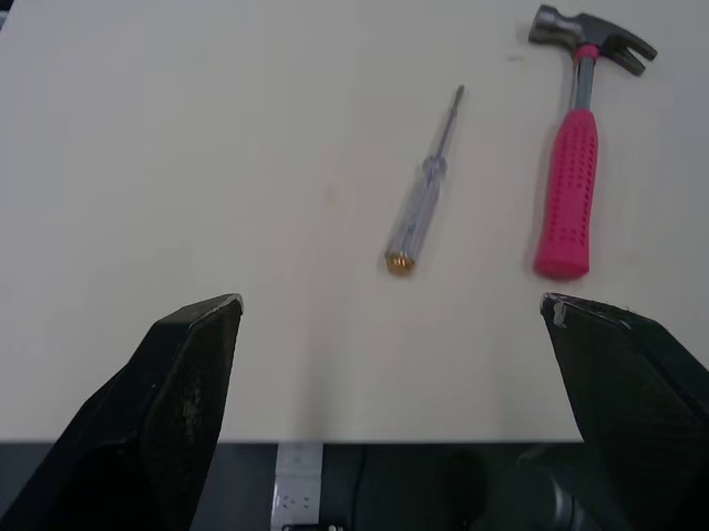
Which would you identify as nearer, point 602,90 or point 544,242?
point 544,242

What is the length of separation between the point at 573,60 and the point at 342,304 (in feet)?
0.69

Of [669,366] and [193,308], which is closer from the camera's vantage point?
[669,366]

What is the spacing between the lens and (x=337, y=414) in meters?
0.18

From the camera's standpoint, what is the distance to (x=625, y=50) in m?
0.26

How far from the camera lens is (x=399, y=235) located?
216 mm

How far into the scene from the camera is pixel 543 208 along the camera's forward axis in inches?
8.87

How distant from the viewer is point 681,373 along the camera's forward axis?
63mm

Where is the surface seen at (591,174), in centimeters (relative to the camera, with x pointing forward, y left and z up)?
(21.9, -11.9, 4.7)

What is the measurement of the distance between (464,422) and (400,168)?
130mm

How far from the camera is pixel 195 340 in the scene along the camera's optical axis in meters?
0.07

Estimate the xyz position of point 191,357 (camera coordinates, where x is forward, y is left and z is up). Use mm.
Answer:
(71, 27, -15)

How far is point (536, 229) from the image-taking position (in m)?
0.22

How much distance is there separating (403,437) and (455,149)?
0.15m

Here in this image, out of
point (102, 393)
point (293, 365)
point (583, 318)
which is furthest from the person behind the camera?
point (293, 365)

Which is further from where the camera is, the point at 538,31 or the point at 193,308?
the point at 538,31

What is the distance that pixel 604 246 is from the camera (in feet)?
0.71

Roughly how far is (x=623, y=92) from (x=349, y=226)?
0.19 metres

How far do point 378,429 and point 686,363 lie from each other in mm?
133

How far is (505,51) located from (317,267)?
0.19 m

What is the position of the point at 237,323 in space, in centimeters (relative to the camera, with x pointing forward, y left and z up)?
(10.0, 2.8, -1.3)

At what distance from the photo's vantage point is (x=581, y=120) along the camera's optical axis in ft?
0.76

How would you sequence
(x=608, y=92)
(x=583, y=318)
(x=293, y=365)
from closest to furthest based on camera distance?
(x=583, y=318) → (x=293, y=365) → (x=608, y=92)
